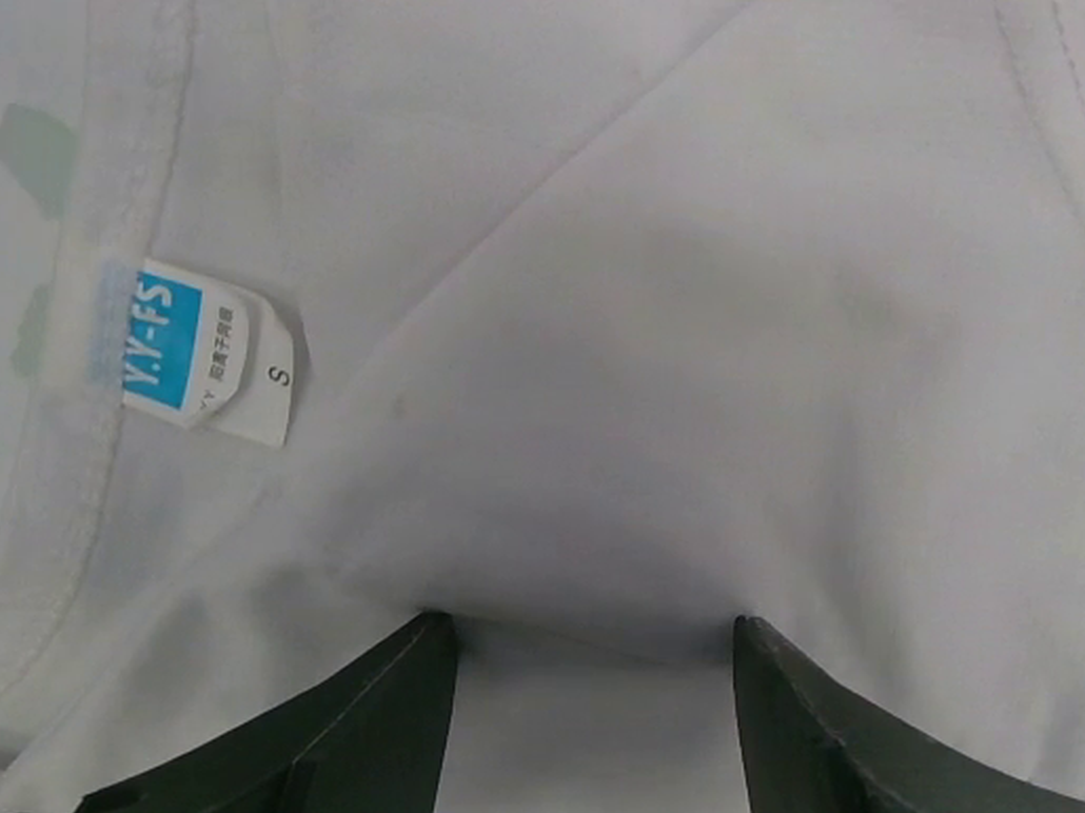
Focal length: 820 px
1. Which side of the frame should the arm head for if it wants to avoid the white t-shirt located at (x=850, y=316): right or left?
left
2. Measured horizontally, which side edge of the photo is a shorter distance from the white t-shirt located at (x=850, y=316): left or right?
right
